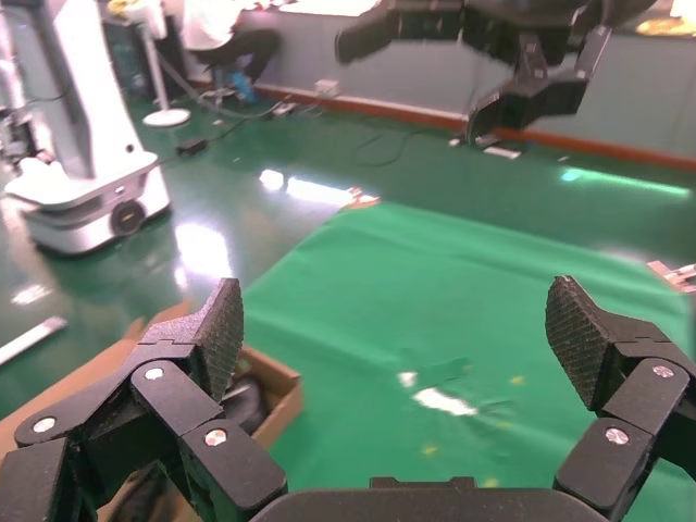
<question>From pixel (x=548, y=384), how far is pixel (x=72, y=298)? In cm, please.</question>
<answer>~187.6 cm</answer>
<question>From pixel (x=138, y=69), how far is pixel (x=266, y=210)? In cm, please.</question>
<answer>~235.4 cm</answer>
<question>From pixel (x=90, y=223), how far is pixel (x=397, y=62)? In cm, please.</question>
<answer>~222.9 cm</answer>
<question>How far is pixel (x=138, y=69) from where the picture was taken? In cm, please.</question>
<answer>~390.5 cm</answer>
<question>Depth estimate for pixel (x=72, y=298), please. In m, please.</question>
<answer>~1.883 m</answer>
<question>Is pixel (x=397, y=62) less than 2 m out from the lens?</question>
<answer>No</answer>
